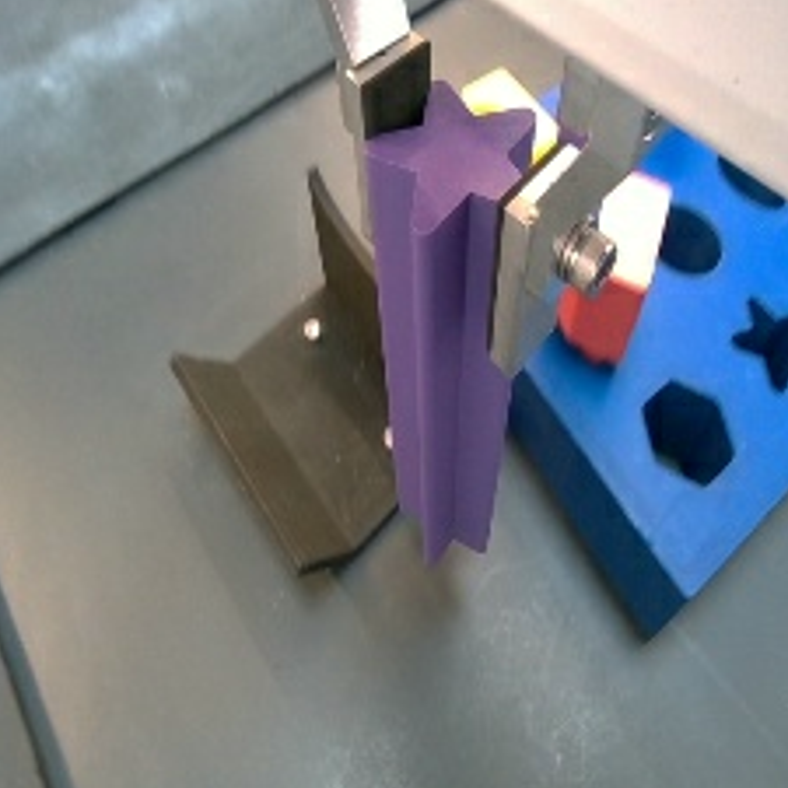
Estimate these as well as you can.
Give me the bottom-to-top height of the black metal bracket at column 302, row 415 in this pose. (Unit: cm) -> 5.6cm
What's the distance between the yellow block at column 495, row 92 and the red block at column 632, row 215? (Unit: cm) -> 8.9cm
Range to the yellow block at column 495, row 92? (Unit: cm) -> 28.5cm
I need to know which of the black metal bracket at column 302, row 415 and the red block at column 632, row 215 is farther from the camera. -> The black metal bracket
